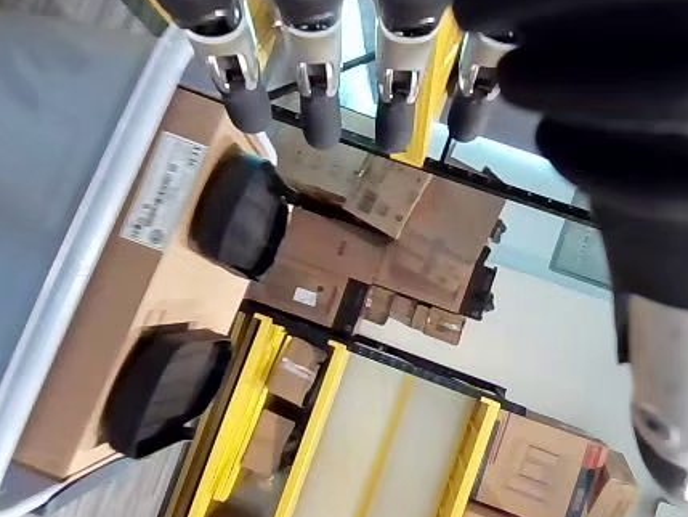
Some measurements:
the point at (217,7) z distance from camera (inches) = 4.2
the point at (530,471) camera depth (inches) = 86.7
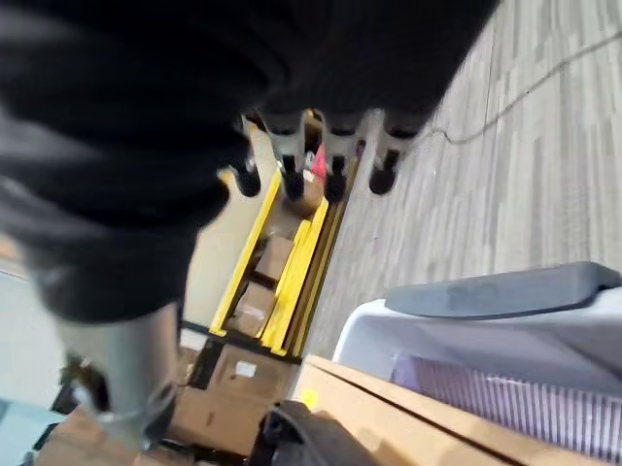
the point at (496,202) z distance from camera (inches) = 37.3
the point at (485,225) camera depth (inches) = 37.4
